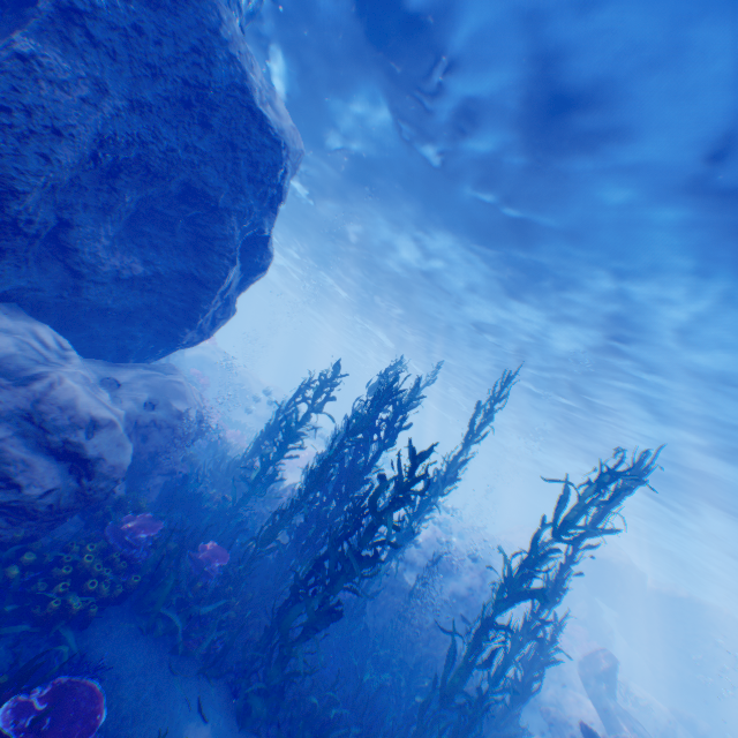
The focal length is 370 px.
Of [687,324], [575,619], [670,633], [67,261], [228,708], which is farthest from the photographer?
[670,633]

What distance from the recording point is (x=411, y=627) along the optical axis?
11695mm

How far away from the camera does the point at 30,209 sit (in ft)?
18.9

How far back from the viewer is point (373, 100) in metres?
10.5

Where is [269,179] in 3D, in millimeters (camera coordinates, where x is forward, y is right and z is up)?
(8398, -2270, 4317)

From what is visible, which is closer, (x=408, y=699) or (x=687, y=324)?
(x=408, y=699)

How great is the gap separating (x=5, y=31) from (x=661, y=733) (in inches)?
1366

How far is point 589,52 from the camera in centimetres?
641

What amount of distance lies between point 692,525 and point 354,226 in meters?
29.3

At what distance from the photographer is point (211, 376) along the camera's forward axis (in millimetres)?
26109

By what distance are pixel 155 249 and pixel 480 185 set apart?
28.7 feet

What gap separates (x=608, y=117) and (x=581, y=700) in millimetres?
25352

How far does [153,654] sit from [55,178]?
7.88 meters

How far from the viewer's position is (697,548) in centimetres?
2895

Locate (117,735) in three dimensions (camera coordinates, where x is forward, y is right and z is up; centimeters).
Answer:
(518, -354, -514)

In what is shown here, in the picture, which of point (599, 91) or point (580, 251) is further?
point (580, 251)

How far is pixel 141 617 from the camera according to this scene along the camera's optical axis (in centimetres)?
657

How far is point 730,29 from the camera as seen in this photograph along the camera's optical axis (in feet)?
17.0

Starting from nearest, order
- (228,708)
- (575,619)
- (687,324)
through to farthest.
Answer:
1. (228,708)
2. (687,324)
3. (575,619)

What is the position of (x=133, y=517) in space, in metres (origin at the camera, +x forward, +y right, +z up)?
(7.03, -4.49, -2.82)

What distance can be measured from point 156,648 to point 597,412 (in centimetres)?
2003

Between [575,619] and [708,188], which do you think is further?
[575,619]

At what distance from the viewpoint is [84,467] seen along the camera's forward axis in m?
6.02
